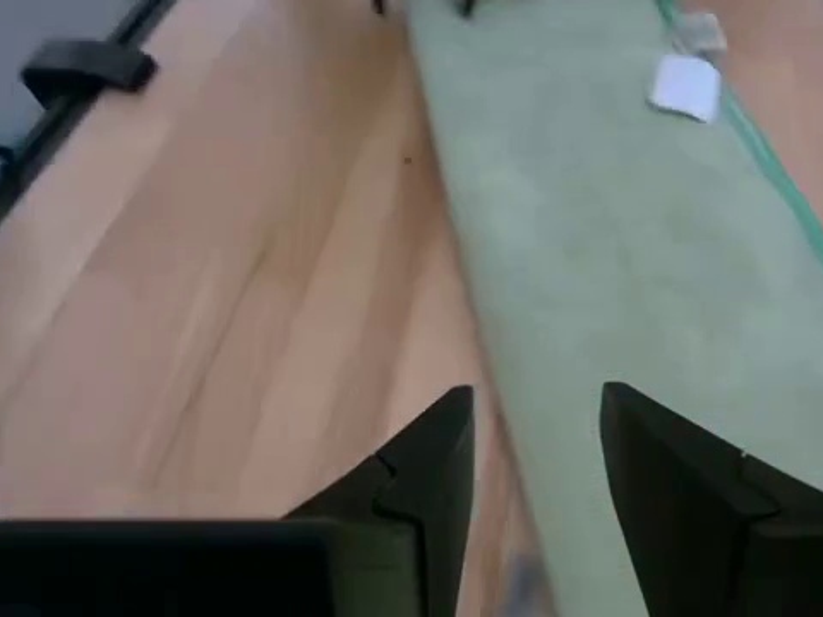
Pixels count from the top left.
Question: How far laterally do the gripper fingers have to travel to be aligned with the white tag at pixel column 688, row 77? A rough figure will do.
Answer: 11 centimeters to the right

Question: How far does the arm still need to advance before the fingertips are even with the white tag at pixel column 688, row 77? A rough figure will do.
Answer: 25 centimeters

